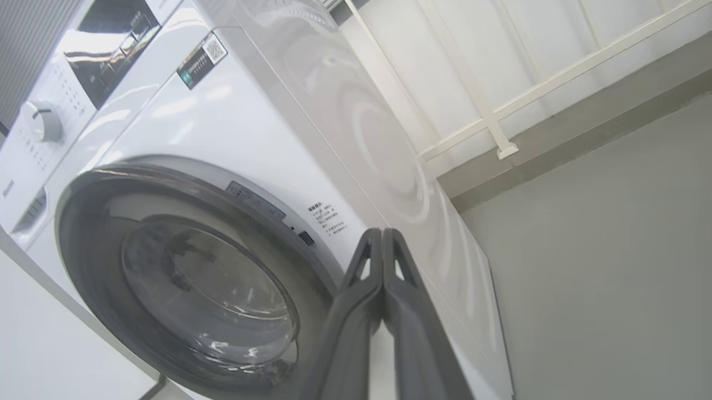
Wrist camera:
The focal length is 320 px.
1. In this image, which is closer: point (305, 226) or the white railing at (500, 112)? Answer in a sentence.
Of point (305, 226) and the white railing at (500, 112), the one in front from the camera's view is point (305, 226).
